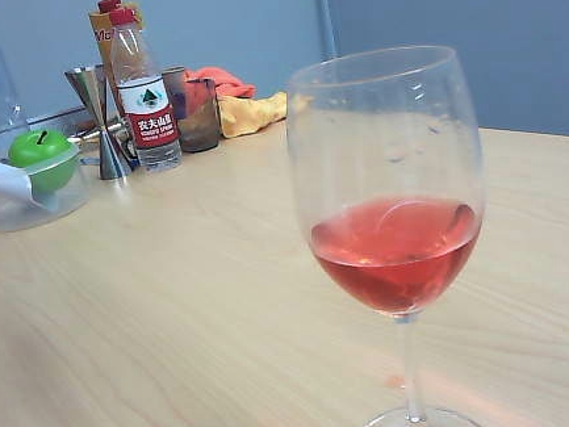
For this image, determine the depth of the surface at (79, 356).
approximately 46.9 cm
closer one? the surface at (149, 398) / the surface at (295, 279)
the surface at (149, 398)
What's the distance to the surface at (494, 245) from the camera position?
approximately 55.8 cm
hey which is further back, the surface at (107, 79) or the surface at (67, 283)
the surface at (107, 79)
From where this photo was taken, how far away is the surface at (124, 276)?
approximately 60.2 cm
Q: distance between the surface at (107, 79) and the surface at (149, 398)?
approximately 60.8 cm
